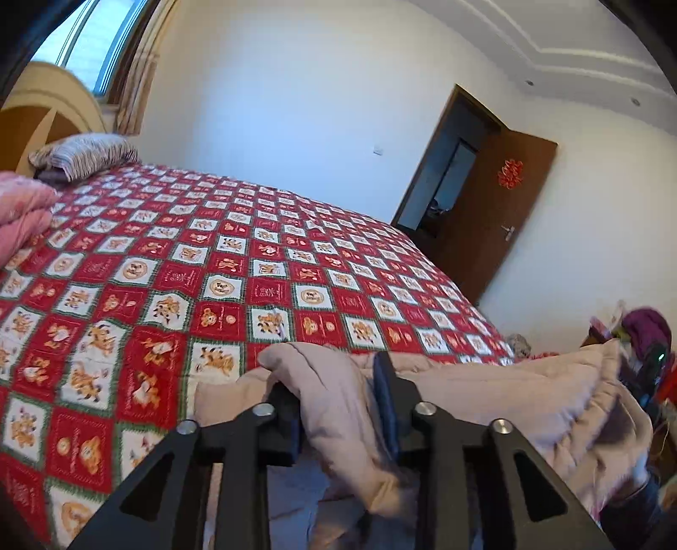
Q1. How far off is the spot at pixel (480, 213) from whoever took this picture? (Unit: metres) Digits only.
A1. 2.33

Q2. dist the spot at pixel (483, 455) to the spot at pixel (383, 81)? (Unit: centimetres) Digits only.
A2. 246

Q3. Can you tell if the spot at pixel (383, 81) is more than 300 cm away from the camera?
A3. Nope.

